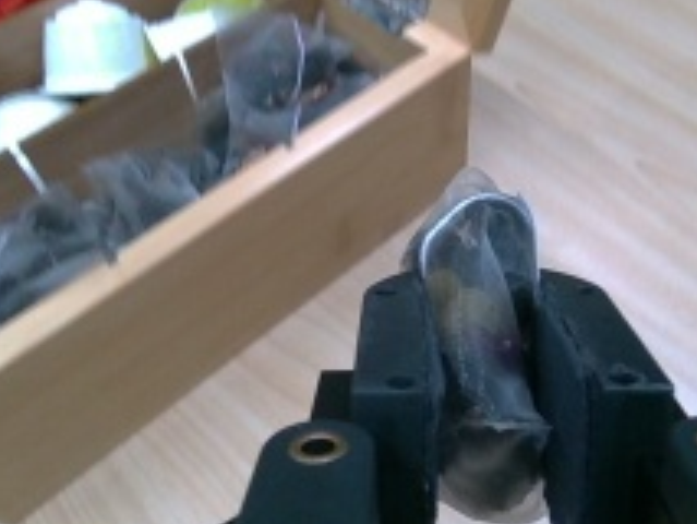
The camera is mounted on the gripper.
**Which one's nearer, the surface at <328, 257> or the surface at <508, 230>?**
The surface at <508, 230>

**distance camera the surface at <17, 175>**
Roughly 26.5 cm

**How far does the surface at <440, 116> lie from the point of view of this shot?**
Roughly 28.2 cm

